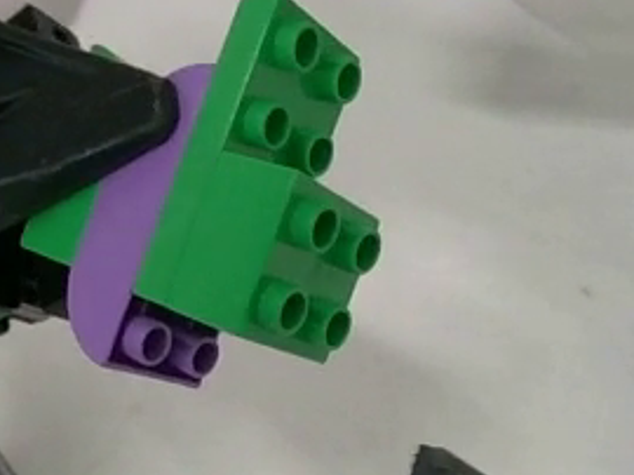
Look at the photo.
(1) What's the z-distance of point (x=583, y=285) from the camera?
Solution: Approximately 11.9 in.
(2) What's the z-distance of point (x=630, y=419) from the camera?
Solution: Approximately 10.8 in.
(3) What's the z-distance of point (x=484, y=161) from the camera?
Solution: Approximately 13.7 in.
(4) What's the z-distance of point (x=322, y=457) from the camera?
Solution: Approximately 13.7 in.
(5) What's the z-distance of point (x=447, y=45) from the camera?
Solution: Approximately 15.1 in.
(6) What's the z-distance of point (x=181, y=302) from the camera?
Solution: Approximately 7.0 in.
